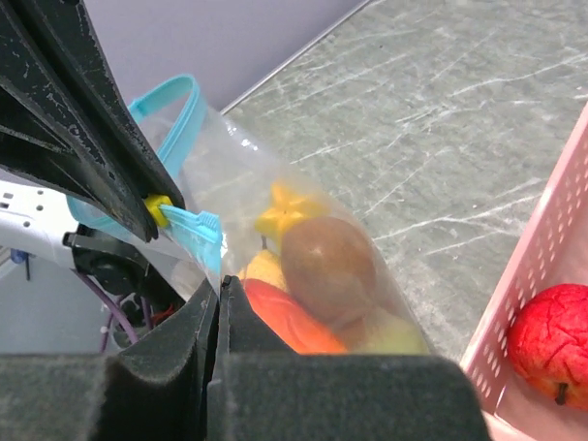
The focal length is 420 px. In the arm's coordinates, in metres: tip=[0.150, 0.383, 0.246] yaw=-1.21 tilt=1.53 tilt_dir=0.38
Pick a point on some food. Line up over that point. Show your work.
Food: at (574, 334)
Going straight down, the gripper lands at: (222, 283)
Error right in the image ≈ 0.114 m
Error up in the image ≈ 0.015 m (measured parallel to the ground, though from here the point appears below the landing spot)
Image right, in the arm's axes = (cos(yaw), sin(yaw)) = (cos(-1.21), sin(-1.21)) = (0.353, -0.936)
Image up, in the arm's axes = (-sin(yaw), cos(yaw)) = (0.936, 0.353)
Move = error right × image right + error up × image up = 0.114 × (0.353, -0.936) + 0.015 × (0.936, 0.353) = (0.054, -0.101) m
Goal = tip + move = (0.150, 0.383) + (0.054, -0.101) = (0.204, 0.282) m
Distance to move = √(0.054² + (-0.101)²) = 0.115 m
Lined up before the move (within 0.02 m)? 0.115 ≥ 0.02, so no
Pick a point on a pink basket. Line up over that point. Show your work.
Pink basket: at (580, 241)
Going straight down, the gripper lands at: (222, 283)
Error right in the image ≈ 0.154 m
Error up in the image ≈ 0.099 m
Image right, in the arm's axes = (cos(yaw), sin(yaw)) = (cos(-1.21), sin(-1.21)) = (0.353, -0.936)
Image up, in the arm's axes = (-sin(yaw), cos(yaw)) = (0.936, 0.353)
Move = error right × image right + error up × image up = 0.154 × (0.353, -0.936) + 0.099 × (0.936, 0.353) = (0.147, -0.109) m
Goal = tip + move = (0.150, 0.383) + (0.147, -0.109) = (0.297, 0.274) m
Distance to move = √(0.147² + (-0.109)²) = 0.183 m
Lined up before the move (within 0.02 m)? 0.183 ≥ 0.02, so no
